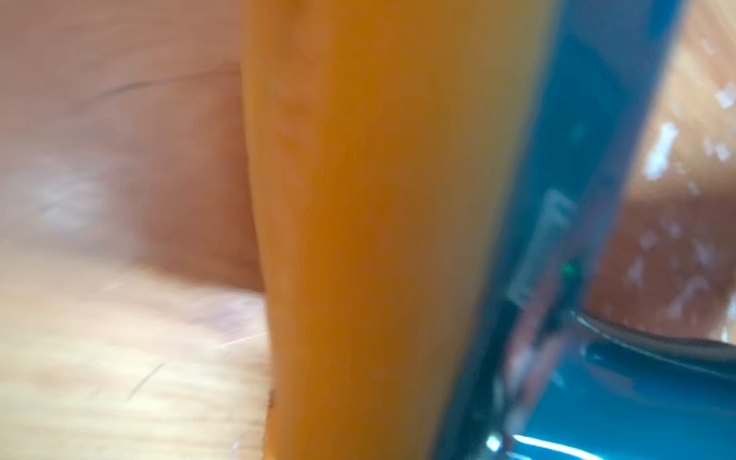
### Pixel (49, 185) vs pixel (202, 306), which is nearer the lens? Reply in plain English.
Pixel (49, 185) and pixel (202, 306) differ in depth, and the closer of them is pixel (49, 185).

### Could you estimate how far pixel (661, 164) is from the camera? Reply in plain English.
The camera's distance to pixel (661, 164) comes out to 154 millimeters.

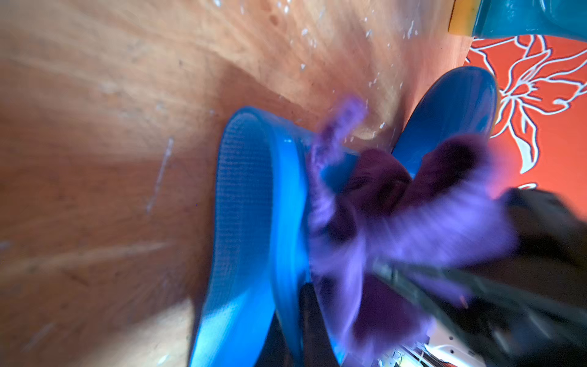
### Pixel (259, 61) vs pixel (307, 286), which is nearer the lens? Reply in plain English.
Pixel (259, 61) and pixel (307, 286) differ in depth, and the closer of them is pixel (307, 286).

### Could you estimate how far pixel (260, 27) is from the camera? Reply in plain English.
The camera's distance to pixel (260, 27) comes out to 98 millimeters.

